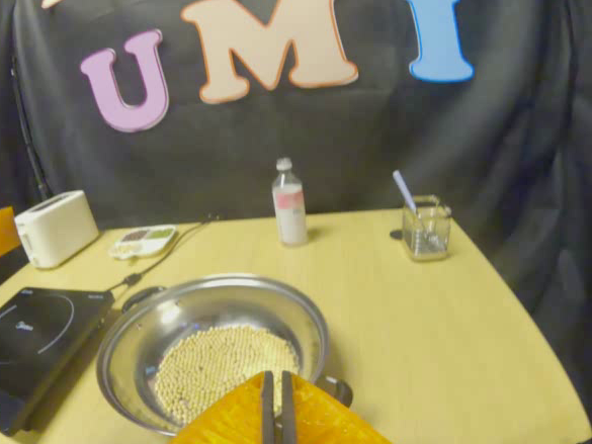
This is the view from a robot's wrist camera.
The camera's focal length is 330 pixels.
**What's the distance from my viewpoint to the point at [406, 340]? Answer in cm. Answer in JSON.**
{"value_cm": 39.7}

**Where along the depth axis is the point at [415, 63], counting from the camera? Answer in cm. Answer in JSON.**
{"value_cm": 63.8}

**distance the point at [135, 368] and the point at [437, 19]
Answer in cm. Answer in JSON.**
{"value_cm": 95.7}

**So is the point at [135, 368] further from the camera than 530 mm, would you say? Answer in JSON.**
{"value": false}

